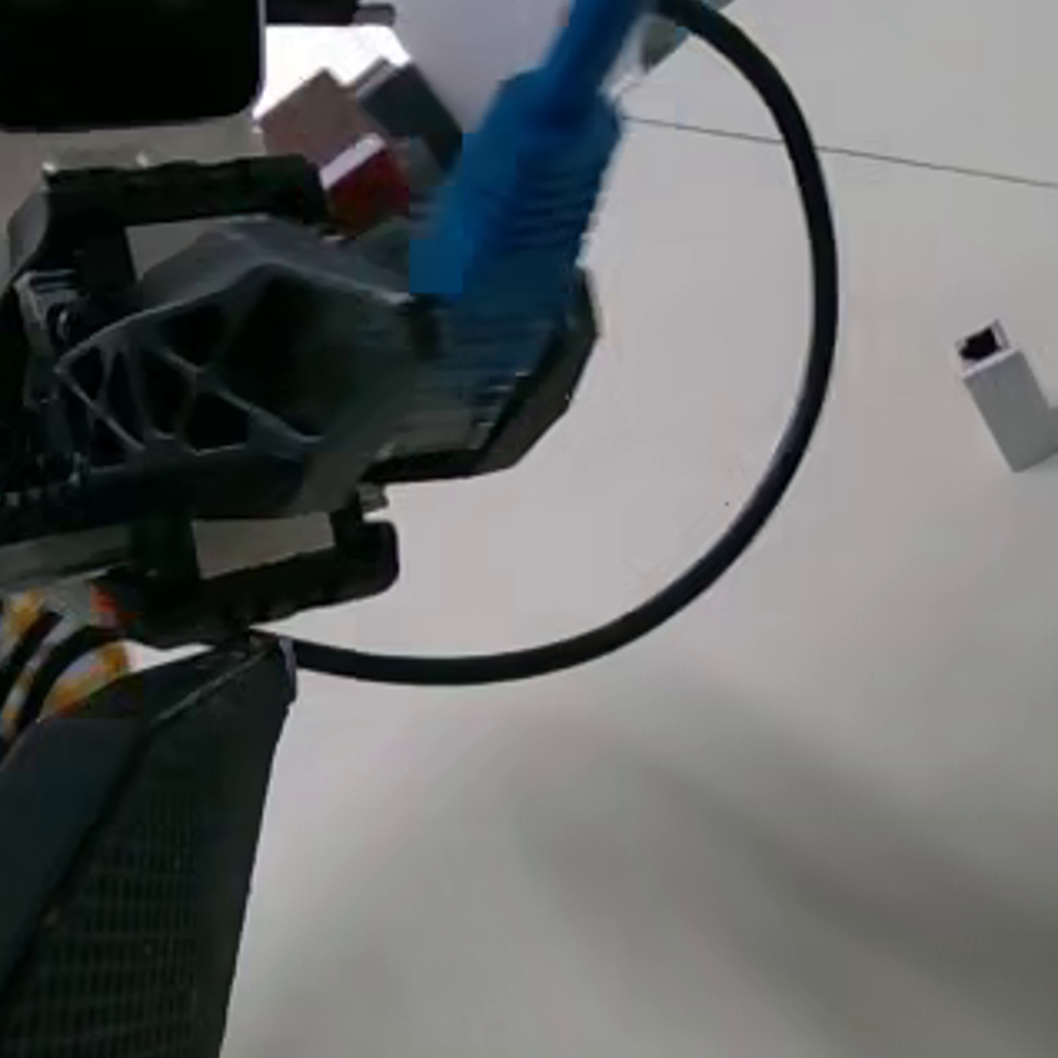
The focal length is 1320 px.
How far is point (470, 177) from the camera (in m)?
0.100
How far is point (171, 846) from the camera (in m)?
0.075
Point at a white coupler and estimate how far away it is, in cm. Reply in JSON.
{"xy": [1006, 397], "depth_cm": 33.6}
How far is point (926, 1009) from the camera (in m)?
0.254
